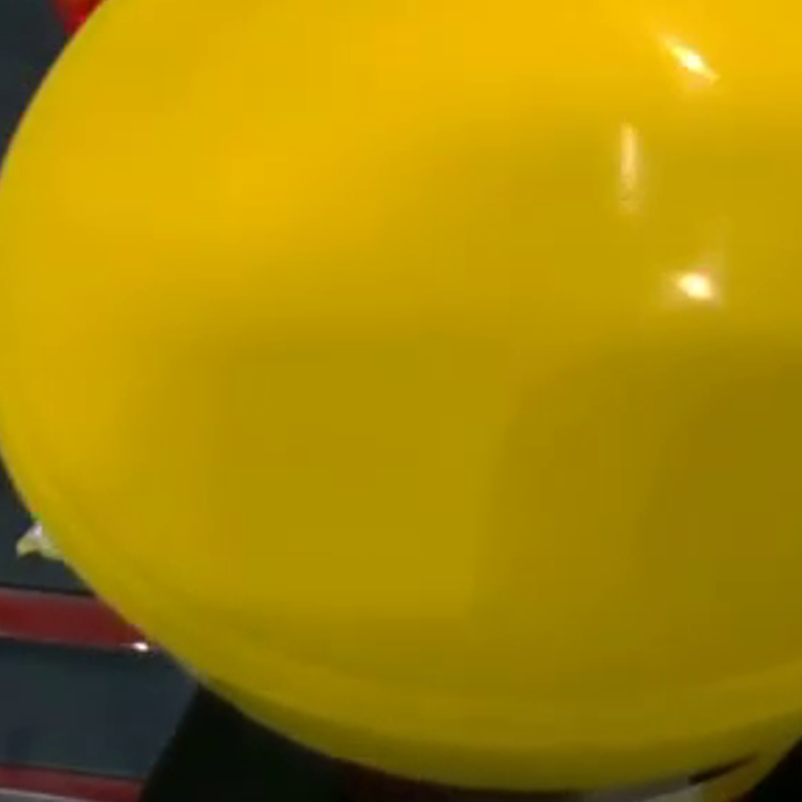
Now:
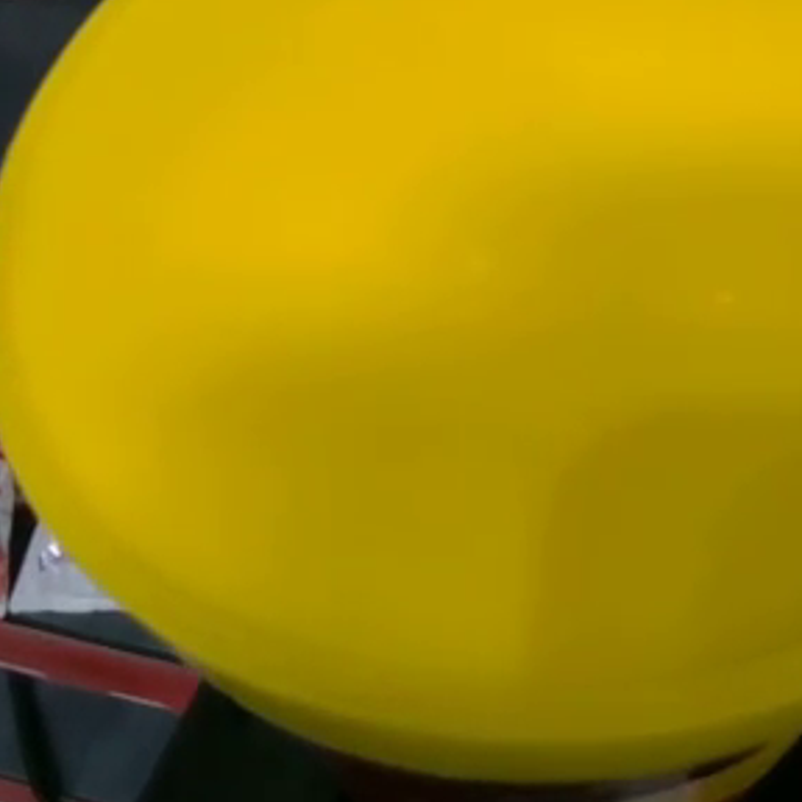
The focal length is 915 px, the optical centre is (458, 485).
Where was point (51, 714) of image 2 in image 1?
out of view
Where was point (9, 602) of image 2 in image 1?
out of view
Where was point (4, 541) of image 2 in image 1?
out of view
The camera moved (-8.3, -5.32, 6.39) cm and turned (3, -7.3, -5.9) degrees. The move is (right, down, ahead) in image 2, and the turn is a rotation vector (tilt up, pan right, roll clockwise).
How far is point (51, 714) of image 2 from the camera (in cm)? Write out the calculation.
In image 1: out of view, so can't triangulate
Depth by eye: about 106.8 cm
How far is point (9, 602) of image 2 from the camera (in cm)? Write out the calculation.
In image 1: out of view, so can't triangulate
Depth by eye: about 69.7 cm
